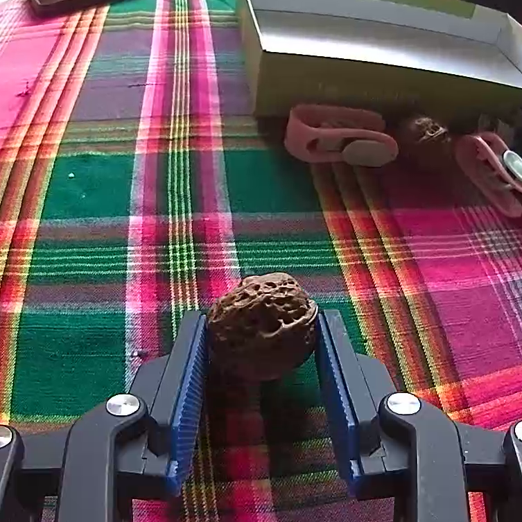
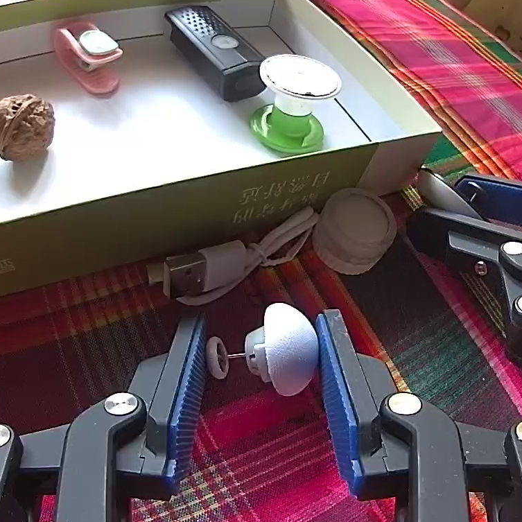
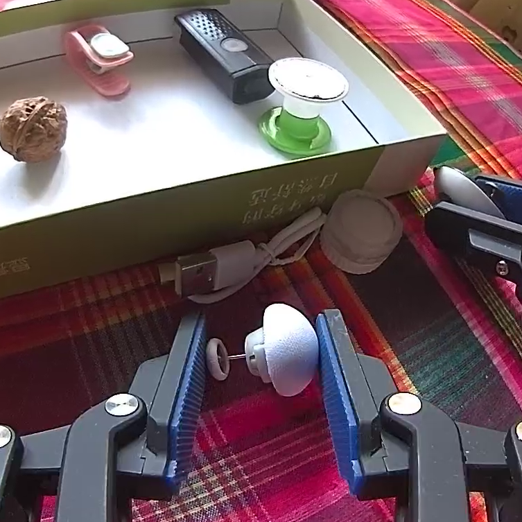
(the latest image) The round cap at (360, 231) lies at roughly 14.7cm from the camera.
